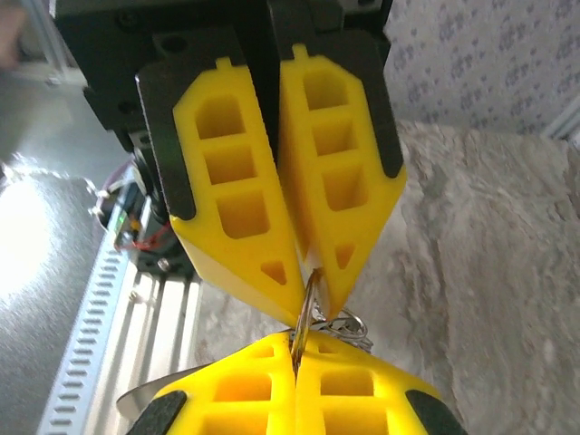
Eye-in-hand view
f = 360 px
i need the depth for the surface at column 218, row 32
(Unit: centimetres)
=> 8.9 cm from the camera.
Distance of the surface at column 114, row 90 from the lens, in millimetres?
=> Close to 104 mm.
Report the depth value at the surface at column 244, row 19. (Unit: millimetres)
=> Roughly 95 mm.
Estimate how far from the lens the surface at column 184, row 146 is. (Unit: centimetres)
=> It's roughly 7.9 cm from the lens.
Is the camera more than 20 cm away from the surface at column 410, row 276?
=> yes
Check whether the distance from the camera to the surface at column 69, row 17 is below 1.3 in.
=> no
